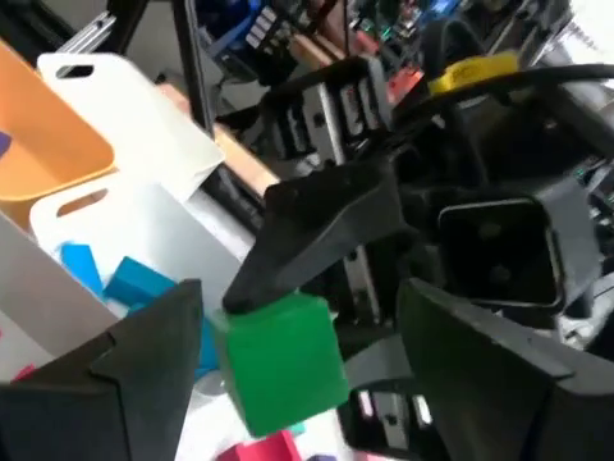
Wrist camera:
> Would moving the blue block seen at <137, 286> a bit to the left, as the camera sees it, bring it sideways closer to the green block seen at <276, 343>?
No
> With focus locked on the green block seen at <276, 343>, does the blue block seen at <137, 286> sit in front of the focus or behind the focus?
Behind the focus
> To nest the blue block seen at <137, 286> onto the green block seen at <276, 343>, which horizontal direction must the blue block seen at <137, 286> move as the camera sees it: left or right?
Right
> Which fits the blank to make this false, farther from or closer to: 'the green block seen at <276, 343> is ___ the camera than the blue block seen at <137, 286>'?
Farther from
